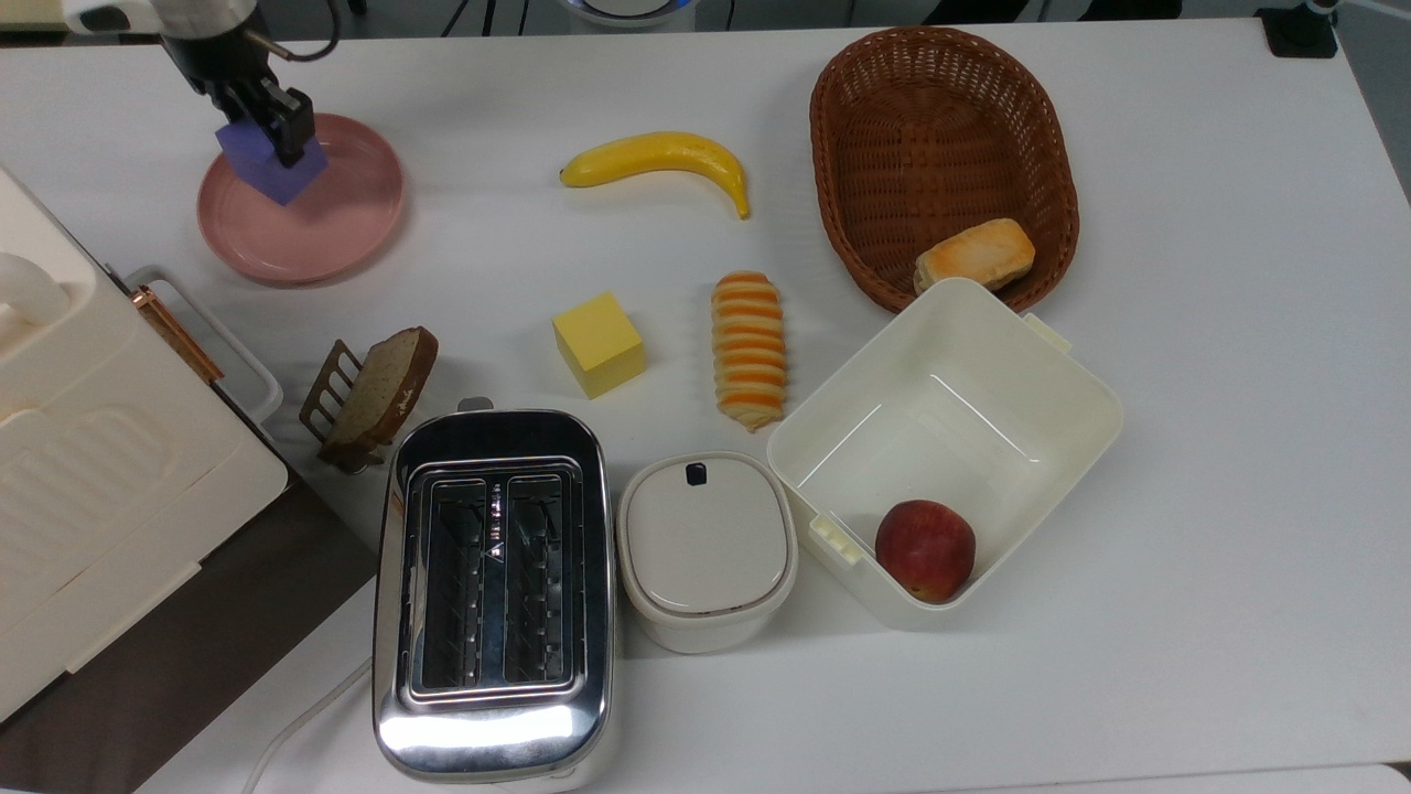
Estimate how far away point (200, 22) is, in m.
0.699
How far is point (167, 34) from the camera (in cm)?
72.5
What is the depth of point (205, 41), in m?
0.726
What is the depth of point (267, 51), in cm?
77.3
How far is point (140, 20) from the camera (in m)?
0.693
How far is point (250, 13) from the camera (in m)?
0.740
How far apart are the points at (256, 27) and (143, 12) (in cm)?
8.0
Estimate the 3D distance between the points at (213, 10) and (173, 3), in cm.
2.5
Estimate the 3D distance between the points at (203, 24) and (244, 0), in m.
0.034
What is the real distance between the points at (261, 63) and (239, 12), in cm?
6.1
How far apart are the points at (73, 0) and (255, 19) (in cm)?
11.6
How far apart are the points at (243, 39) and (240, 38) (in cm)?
0.2
